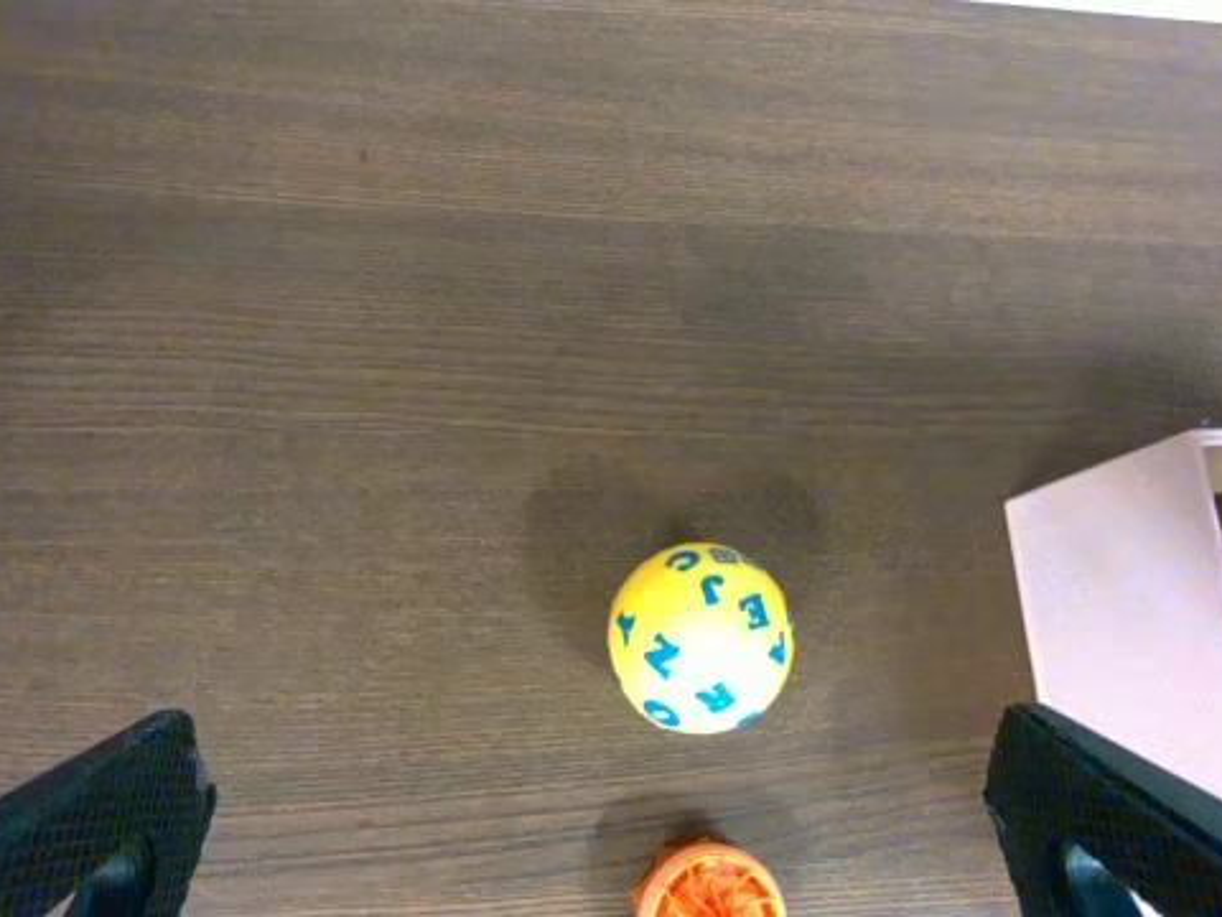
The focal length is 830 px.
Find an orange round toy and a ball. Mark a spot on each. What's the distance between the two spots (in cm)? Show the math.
Orange round toy: at (709, 880), depth ≈ 28.8 cm
Ball: at (701, 640), depth ≈ 27.0 cm
Offset across the image ≈ 8.8 cm
Depth offset = 28.8 − 27.0 = 1.8 cm
Distance = √(offset across the image² + depth offset²) = √(8.8² + 1.8²) = 9.0 cm
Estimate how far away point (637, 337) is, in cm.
36.9
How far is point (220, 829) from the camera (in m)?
0.294
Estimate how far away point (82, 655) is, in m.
0.303
